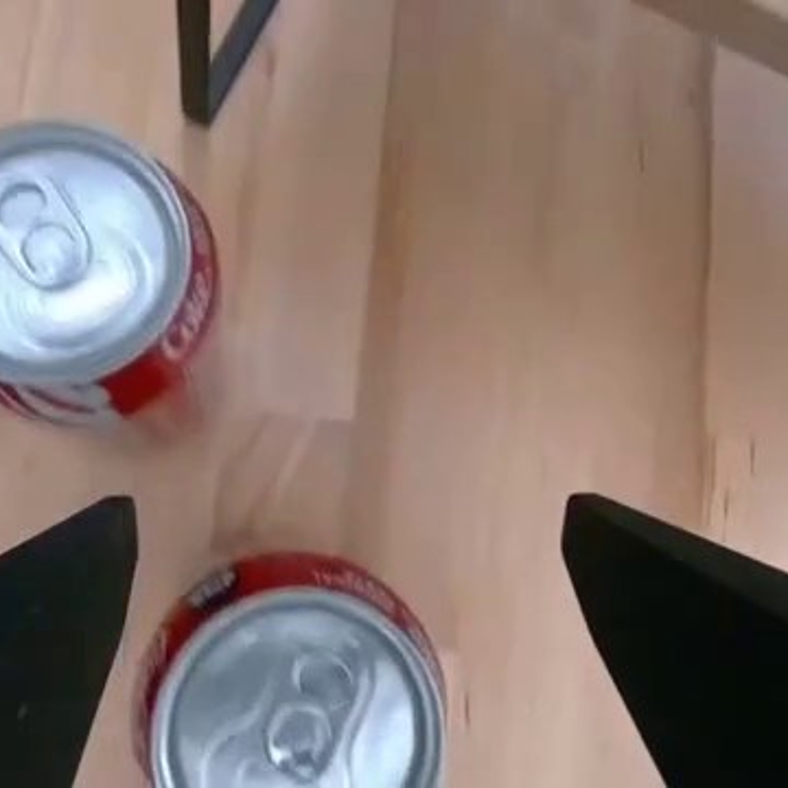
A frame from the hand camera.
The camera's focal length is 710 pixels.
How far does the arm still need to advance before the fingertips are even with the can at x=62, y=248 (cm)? 4.3 centimeters
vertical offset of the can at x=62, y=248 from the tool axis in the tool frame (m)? up by 0.034 meters
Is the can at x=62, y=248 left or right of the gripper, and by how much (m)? left by 0.056 meters
